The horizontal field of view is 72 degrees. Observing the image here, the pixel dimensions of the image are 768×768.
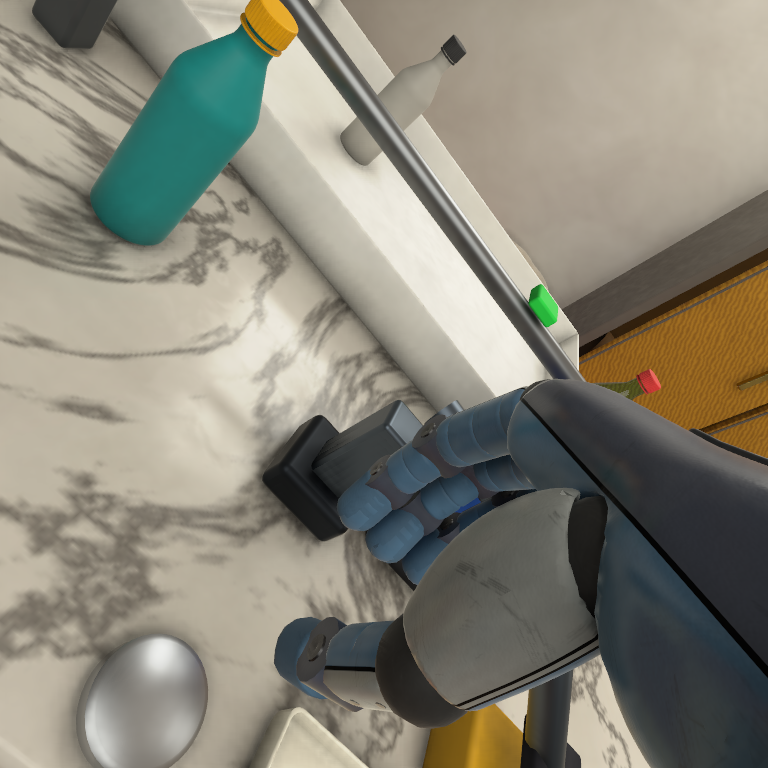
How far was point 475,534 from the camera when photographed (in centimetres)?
8.4

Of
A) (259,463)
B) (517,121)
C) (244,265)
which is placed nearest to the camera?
(259,463)

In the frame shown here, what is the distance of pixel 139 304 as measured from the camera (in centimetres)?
41.5

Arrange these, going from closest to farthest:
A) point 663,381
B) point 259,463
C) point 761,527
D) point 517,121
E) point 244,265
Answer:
point 761,527 < point 259,463 < point 244,265 < point 663,381 < point 517,121

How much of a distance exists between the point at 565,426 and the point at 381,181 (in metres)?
0.863

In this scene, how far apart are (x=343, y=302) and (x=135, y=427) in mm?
324

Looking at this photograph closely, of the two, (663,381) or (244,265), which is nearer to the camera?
(244,265)

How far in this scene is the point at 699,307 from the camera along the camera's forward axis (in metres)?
2.150

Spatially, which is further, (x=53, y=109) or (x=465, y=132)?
(x=465, y=132)

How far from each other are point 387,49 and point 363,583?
2817 mm

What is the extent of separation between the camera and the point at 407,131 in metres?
0.998

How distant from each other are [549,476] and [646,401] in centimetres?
261.3

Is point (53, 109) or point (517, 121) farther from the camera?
point (517, 121)

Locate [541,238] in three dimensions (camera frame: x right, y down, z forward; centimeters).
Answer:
(84.8, -78.3, 282.3)

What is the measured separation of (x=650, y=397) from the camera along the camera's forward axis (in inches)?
94.75

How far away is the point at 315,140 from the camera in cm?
77.0

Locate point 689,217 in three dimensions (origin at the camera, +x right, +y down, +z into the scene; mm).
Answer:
(1493, -814, 2564)

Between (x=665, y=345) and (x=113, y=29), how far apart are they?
229.1 cm

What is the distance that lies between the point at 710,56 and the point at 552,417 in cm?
290.0

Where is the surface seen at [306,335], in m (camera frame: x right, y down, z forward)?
(-0.082, -0.051, 0.553)

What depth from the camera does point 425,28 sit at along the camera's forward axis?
2.504 m

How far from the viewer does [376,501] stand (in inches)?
6.15

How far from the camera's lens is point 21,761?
247mm
